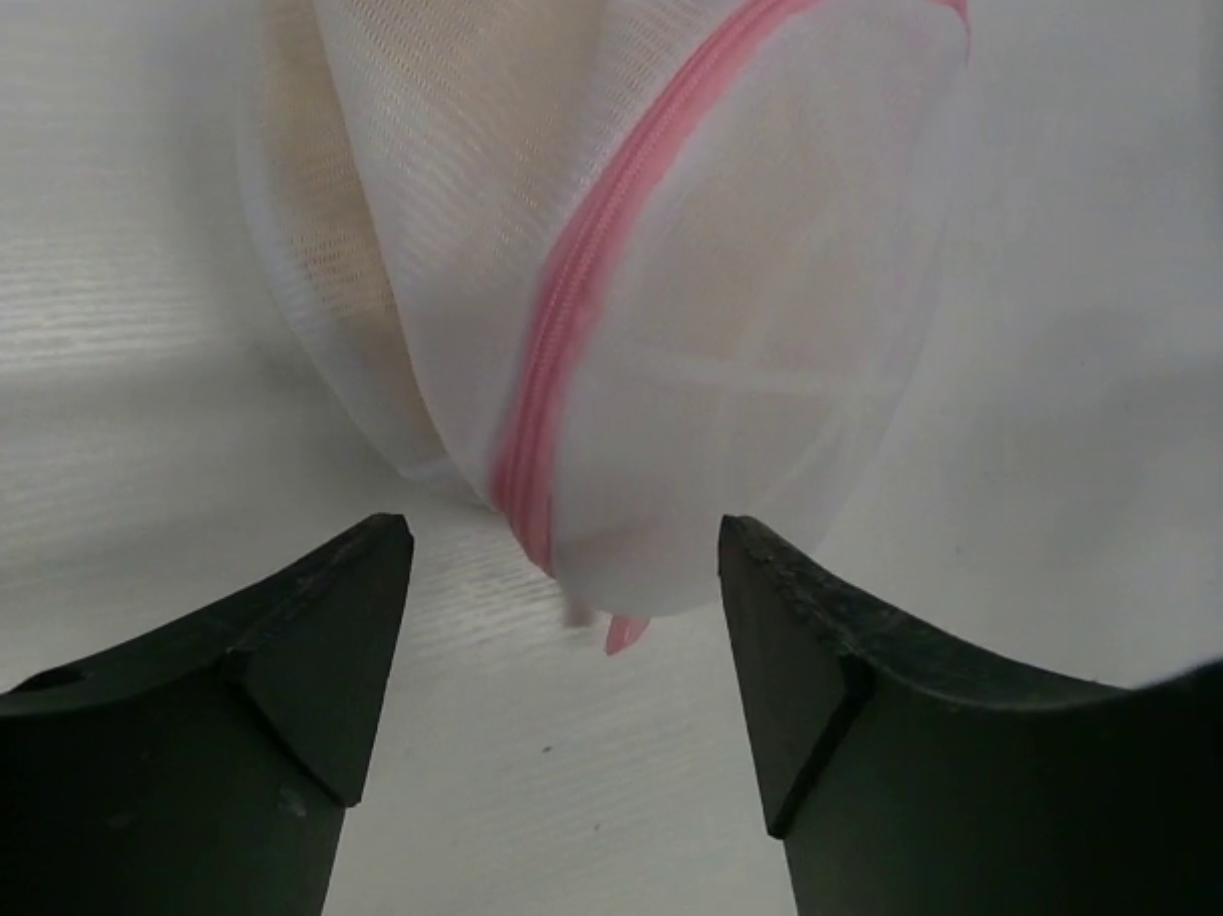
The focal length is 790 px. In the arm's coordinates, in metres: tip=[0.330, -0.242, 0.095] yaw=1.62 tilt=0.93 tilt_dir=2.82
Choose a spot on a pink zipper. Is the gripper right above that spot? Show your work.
Pink zipper: pixel (575, 274)
Where the gripper would land: (558, 529)
Gap right in the picture ≈ -0.006 m (measured parallel to the ground, though from here the point appears right of the landing spot)
Gap up in the picture ≈ 0.044 m
Picture right, in the arm's axes = (cos(yaw), sin(yaw)) = (cos(1.62), sin(1.62)) = (-0.049, 0.999)
Picture up, in the arm's axes = (-sin(yaw), cos(yaw)) = (-0.999, -0.049)
Move = gap right × picture right + gap up × picture up = -0.006 × (-0.049, 0.999) + 0.044 × (-0.999, -0.049) = (-0.044, -0.008) m
Goal = tip + move = (0.330, -0.242) + (-0.044, -0.008) = (0.286, -0.250) m
Distance to move = √((-0.044)² + (-0.008)²) = 0.045 m
Lined up (within 0.02 m)? 0.045 ≥ 0.02, so no
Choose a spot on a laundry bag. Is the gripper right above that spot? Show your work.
Laundry bag: pixel (597, 217)
Where the gripper would land: (558, 529)
Gap right in the picture ≈ -0.003 m
Gap up in the picture ≈ 0.053 m
Picture right, in the arm's axes = (cos(yaw), sin(yaw)) = (cos(1.62), sin(1.62)) = (-0.049, 0.999)
Picture up, in the arm's axes = (-sin(yaw), cos(yaw)) = (-0.999, -0.049)
Move = gap right × picture right + gap up × picture up = -0.003 × (-0.049, 0.999) + 0.053 × (-0.999, -0.049) = (-0.053, -0.006) m
Goal = tip + move = (0.330, -0.242) + (-0.053, -0.006) = (0.277, -0.248) m
Distance to move = √((-0.053)² + (-0.006)²) = 0.053 m
Lined up (within 0.02 m)? 0.053 ≥ 0.02, so no
